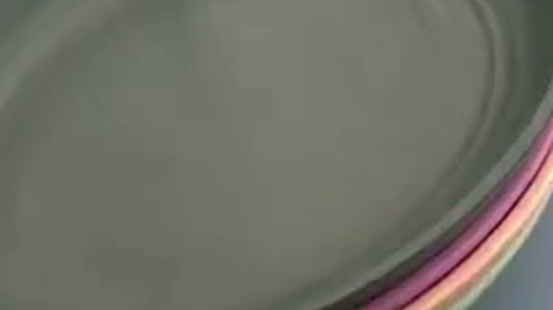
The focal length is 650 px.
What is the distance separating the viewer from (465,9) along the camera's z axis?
18.4 cm

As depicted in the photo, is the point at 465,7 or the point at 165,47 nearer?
the point at 465,7

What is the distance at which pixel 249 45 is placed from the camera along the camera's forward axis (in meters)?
0.206

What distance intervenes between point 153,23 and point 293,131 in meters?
0.074

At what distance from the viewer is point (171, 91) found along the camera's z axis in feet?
0.666

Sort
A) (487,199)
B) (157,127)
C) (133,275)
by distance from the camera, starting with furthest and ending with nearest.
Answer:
(157,127) → (133,275) → (487,199)

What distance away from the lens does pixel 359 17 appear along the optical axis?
0.198m

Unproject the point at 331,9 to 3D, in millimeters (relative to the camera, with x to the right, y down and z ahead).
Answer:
(17, -44, 204)

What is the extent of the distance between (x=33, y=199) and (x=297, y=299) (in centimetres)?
9.0

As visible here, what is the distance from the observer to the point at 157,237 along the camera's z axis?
16.8 centimetres

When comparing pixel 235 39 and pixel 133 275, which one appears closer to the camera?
pixel 133 275

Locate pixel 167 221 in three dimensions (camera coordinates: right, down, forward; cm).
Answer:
(-2.9, 1.8, 17.1)

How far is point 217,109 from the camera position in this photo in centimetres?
19.3

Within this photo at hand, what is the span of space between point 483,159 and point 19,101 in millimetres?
146

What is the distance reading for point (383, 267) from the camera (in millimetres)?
121

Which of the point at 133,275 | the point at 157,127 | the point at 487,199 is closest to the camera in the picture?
the point at 487,199

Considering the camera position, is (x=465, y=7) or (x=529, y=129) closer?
(x=529, y=129)

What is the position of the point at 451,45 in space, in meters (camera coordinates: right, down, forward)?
(0.047, -0.029, 0.179)

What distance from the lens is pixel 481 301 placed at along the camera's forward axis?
0.685 feet

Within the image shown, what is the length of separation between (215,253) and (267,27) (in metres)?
0.081

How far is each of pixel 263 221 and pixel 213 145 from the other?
0.109ft

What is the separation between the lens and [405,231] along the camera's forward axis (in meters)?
0.148
